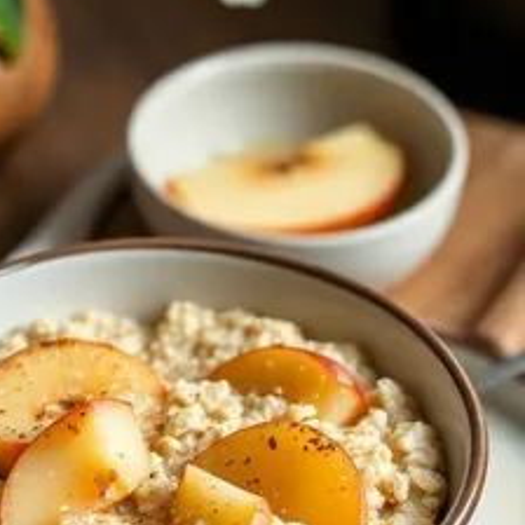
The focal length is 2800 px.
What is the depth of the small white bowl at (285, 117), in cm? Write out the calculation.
Edges: (132, 108), (461, 194)
Real size ≈ 10.8 cm
Size in the image = √((461 − 132)² + (194 − 108)²) = 340 px
Depth = focal length × real size / size in the image = 2800 × 10.8 / 340 = 88.9 cm
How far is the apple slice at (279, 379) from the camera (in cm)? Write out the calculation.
Edges: (224, 362), (364, 410)
Real size ≈ 3.8 cm
Size in the image = √((364 − 224)² + (410 − 362)²) = 148 px
Depth = focal length × real size / size in the image = 2800 × 3.8 / 148 = 71.9 cm
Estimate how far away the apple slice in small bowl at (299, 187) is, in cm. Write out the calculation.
Edges: (175, 205), (402, 151)
Real size ≈ 7.1 cm
Size in the image = √((402 − 175)² + (205 − 151)²) = 233 px
Depth = focal length × real size / size in the image = 2800 × 7.1 / 233 = 85.3 cm
